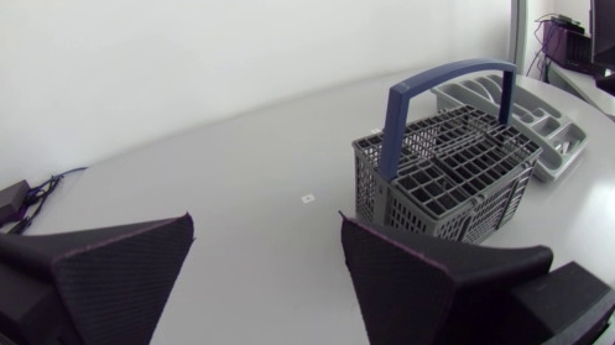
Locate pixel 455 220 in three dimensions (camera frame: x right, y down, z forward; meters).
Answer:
(0.133, 0.045, 0.223)

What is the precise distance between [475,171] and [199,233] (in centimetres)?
37.1

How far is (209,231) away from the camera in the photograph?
391 millimetres

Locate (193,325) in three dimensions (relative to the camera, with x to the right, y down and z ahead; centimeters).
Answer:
(-12.5, 18.0, 27.0)

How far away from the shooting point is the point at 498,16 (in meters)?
0.971

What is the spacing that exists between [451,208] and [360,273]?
0.172 metres

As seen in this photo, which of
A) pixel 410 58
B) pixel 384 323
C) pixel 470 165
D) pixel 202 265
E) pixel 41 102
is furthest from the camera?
pixel 410 58

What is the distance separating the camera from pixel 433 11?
0.809m

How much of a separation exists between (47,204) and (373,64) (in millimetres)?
1009

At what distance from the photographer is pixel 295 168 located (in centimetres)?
49.8

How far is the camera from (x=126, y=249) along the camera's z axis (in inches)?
2.33

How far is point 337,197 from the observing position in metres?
0.428

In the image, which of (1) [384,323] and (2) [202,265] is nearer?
(1) [384,323]

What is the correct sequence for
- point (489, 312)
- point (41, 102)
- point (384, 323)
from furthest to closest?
point (41, 102)
point (384, 323)
point (489, 312)

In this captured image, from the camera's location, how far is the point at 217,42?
59.5cm

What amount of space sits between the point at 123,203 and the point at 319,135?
42.4 centimetres

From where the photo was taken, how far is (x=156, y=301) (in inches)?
2.87

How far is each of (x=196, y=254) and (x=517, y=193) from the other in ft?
1.439

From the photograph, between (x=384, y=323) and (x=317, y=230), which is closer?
(x=384, y=323)

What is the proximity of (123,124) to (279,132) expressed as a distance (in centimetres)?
40.1

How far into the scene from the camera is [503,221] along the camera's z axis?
1.036 feet

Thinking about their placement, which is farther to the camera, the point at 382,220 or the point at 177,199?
the point at 177,199

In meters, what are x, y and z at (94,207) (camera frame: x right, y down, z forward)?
(-0.431, 0.081, 0.452)
